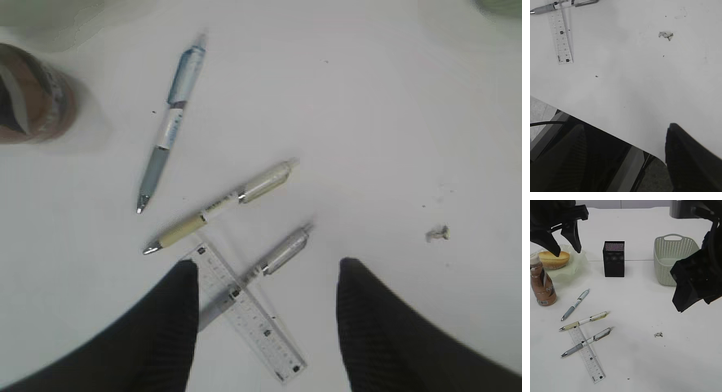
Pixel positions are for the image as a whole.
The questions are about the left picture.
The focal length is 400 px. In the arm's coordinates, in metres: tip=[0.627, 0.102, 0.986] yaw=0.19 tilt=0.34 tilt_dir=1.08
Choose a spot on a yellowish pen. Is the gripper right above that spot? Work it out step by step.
Yellowish pen: at (220, 204)
Where the gripper would land: (208, 192)
Gap right in the image ≈ 0.009 m
Gap up in the image ≈ -0.009 m
Image right, in the arm's axes = (cos(yaw), sin(yaw)) = (cos(0.19), sin(0.19)) = (0.982, 0.189)
Image up, in the arm's axes = (-sin(yaw), cos(yaw)) = (-0.189, 0.982)
Move = gap right * image right + gap up * image up = 0.009 * (0.982, 0.189) + (-0.009) * (-0.189, 0.982) = (0.011, -0.007) m
New position = tip + move = (0.627, 0.102) + (0.011, -0.007) = (0.638, 0.095) m
Length of the move = sqrt(0.011^2 + (-0.007)^2) = 0.013 m
Lined up (within 0.02 m)? 0.013 < 0.02, so yes
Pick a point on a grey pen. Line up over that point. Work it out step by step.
Grey pen: at (265, 265)
Where the gripper would land: (208, 192)
Gap right in the image ≈ 0.048 m
Gap up in the image ≈ -0.063 m
Image right, in the arm's axes = (cos(yaw), sin(yaw)) = (cos(0.19), sin(0.19)) = (0.982, 0.189)
Image up, in the arm's axes = (-sin(yaw), cos(yaw)) = (-0.189, 0.982)
Move = gap right * image right + gap up * image up = 0.048 * (0.982, 0.189) + (-0.063) * (-0.189, 0.982) = (0.059, -0.053) m
New position = tip + move = (0.627, 0.102) + (0.059, -0.053) = (0.686, 0.049) m
Length of the move = sqrt(0.059^2 + (-0.053)^2) = 0.079 m
Lined up already (within 0.02 m)? 0.079 >= 0.02, so no
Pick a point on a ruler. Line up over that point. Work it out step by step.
Ruler: at (253, 318)
Where the gripper would land: (208, 192)
Gap right in the image ≈ 0.039 m
Gap up in the image ≈ -0.111 m
Image right, in the arm's axes = (cos(yaw), sin(yaw)) = (cos(0.19), sin(0.19)) = (0.982, 0.189)
Image up, in the arm's axes = (-sin(yaw), cos(yaw)) = (-0.189, 0.982)
Move = gap right * image right + gap up * image up = 0.039 * (0.982, 0.189) + (-0.111) * (-0.189, 0.982) = (0.059, -0.102) m
New position = tip + move = (0.627, 0.102) + (0.059, -0.102) = (0.686, 0.000) m
Length of the move = sqrt(0.059^2 + (-0.102)^2) = 0.118 m
Lined up already (within 0.02 m)? 0.118 >= 0.02, so no
